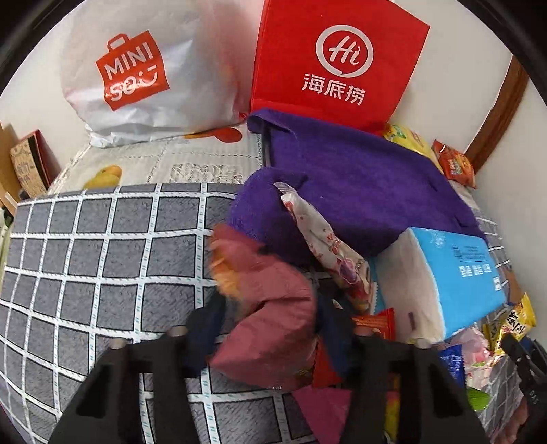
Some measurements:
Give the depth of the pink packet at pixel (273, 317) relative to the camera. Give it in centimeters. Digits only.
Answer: 8.9
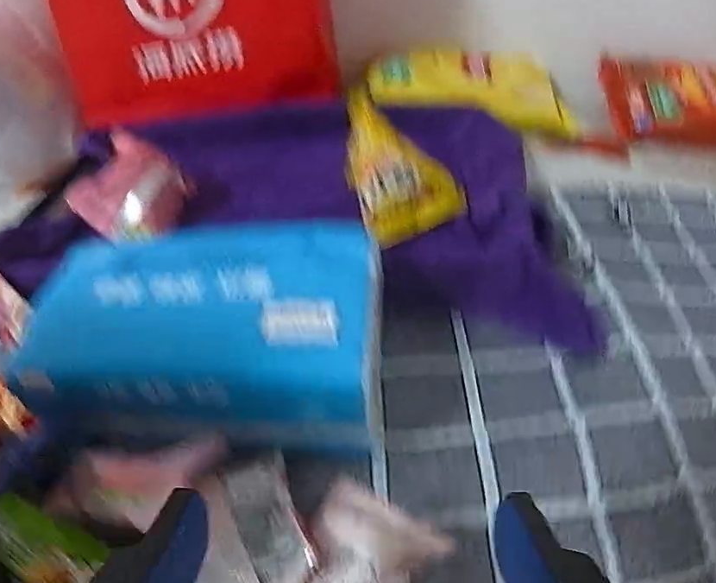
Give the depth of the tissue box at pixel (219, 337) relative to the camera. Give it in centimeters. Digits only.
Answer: 18.6
